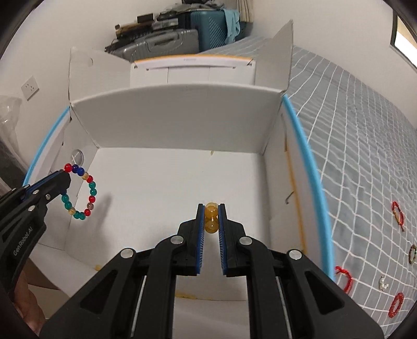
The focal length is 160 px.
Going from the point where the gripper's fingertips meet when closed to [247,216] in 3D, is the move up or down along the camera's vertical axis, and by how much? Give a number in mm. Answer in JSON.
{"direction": "down", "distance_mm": 25}

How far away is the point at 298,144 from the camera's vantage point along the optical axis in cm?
12.9

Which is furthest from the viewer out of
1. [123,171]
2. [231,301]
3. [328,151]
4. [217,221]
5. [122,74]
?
[122,74]

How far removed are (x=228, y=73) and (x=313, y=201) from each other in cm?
37.2

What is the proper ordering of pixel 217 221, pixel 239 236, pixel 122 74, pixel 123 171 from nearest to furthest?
pixel 239 236 → pixel 217 221 → pixel 123 171 → pixel 122 74

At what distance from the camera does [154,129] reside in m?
0.233

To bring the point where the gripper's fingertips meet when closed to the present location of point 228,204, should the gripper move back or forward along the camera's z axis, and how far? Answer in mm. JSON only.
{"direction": "forward", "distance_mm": 85}

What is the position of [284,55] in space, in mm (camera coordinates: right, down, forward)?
(97, -153, 158)

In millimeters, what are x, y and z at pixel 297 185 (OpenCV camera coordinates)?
(76, 14, 128)

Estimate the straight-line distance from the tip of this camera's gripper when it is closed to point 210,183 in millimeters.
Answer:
105

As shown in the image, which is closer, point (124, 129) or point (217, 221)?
point (217, 221)

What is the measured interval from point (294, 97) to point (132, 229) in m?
0.521

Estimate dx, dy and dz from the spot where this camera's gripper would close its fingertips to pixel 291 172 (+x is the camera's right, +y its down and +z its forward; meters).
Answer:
(0.076, -0.033, 0.015)

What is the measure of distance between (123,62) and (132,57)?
0.249 m

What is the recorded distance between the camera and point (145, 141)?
255mm

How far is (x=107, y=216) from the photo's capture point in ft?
0.655

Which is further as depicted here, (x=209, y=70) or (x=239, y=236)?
(x=209, y=70)

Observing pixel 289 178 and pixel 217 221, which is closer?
pixel 217 221

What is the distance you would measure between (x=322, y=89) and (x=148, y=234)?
2.437ft

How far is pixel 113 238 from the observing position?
18.2 centimetres

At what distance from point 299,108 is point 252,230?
0.359 metres

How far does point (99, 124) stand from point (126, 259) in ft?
0.839

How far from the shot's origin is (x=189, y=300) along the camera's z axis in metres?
0.142

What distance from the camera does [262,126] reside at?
21.4cm

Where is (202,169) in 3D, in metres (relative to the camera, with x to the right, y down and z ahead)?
(-0.016, 0.000, 0.246)

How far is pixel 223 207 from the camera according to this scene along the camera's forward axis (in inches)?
4.62

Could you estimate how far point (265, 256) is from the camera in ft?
0.201
